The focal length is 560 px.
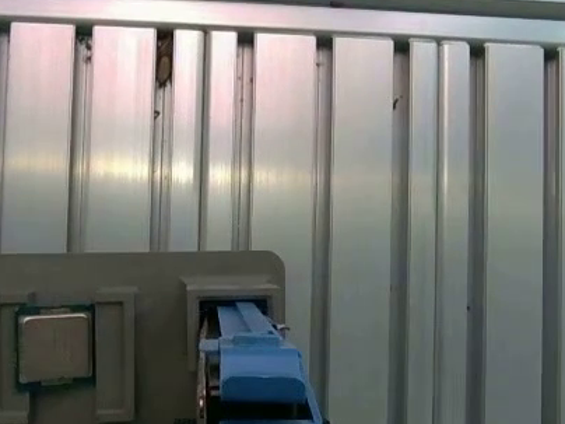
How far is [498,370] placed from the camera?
29.2cm

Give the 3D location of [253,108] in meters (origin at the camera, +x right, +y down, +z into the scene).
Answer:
(-0.015, -0.051, 0.278)

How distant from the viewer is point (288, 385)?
0.11 m

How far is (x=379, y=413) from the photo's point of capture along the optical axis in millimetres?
279

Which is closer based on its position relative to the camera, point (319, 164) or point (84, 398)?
point (84, 398)

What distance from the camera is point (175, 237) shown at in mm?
266

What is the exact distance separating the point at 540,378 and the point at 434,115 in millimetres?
144

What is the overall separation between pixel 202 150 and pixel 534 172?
0.563ft

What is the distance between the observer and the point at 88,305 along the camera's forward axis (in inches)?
9.65

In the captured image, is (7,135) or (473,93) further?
(473,93)

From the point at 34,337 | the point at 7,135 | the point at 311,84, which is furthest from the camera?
the point at 311,84

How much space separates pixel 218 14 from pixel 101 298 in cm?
15.0

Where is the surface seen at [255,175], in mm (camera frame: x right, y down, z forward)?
(-14, -18, 276)

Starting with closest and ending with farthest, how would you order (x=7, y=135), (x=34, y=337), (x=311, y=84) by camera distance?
(x=34, y=337), (x=7, y=135), (x=311, y=84)

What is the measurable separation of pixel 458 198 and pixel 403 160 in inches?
1.32

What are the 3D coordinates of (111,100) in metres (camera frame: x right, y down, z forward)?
(-0.084, -0.055, 0.265)

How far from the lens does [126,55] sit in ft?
0.88

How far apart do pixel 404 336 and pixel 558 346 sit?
0.264 ft

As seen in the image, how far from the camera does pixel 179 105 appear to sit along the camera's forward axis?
10.69 inches

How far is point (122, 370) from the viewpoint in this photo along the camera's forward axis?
24.5cm

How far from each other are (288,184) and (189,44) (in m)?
0.09

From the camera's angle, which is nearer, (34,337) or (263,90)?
(34,337)

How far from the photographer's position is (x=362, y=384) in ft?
0.92
